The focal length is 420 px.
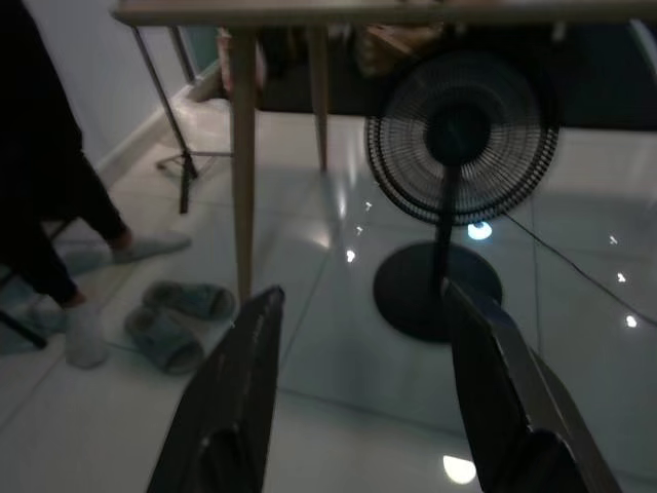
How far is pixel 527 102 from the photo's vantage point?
671mm

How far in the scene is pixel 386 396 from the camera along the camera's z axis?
857 mm

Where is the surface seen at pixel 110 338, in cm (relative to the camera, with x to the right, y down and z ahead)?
(-53.9, 22.3, 103.0)

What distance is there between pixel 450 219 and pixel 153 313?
29.32 inches

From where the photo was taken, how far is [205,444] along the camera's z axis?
0.216ft

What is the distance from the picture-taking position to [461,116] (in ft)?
2.30

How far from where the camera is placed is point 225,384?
7.4 centimetres

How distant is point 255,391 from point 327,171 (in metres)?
1.38

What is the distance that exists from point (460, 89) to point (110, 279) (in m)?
1.02

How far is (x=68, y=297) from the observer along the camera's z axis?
3.394 feet

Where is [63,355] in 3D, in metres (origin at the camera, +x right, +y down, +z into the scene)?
(-0.643, 0.261, 1.012)

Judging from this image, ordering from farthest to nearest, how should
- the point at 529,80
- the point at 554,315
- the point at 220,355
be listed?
1. the point at 554,315
2. the point at 529,80
3. the point at 220,355

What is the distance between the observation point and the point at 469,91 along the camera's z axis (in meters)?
0.68

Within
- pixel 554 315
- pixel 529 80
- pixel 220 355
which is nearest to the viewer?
pixel 220 355

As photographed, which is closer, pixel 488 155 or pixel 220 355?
pixel 220 355

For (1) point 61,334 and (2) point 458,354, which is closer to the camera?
(2) point 458,354

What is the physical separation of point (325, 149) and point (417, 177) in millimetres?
658

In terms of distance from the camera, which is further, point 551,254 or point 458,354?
point 551,254

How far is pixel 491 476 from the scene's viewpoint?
0.07 meters

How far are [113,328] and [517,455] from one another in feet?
3.77

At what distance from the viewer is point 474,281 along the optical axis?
1.00 meters

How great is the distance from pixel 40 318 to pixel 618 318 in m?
1.37

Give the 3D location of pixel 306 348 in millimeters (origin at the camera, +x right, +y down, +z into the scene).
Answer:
(-57, 229, 952)
